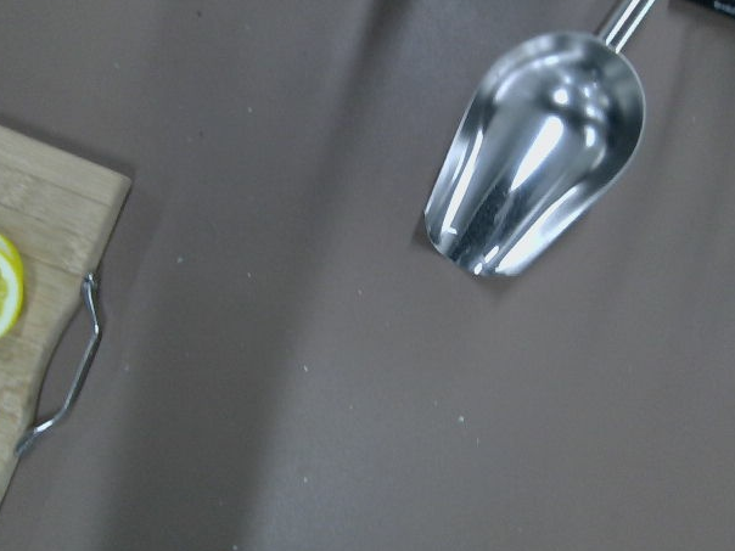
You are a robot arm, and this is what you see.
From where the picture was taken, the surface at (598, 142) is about 32.9 cm away.
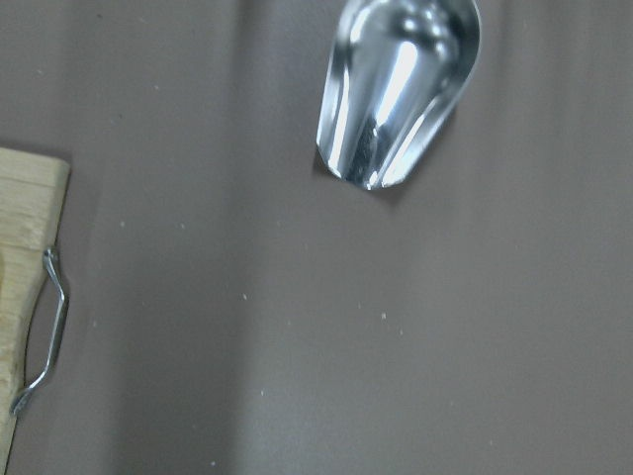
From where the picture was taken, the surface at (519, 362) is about 34.3 cm away.
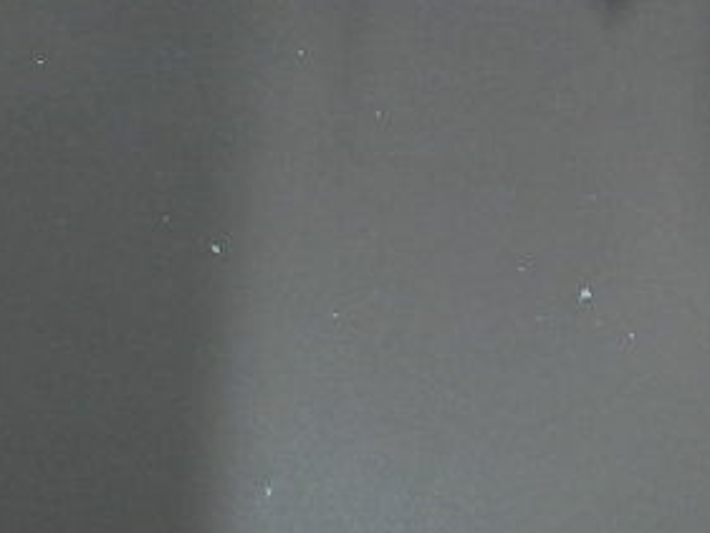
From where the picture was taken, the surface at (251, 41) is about 32.0 cm away.
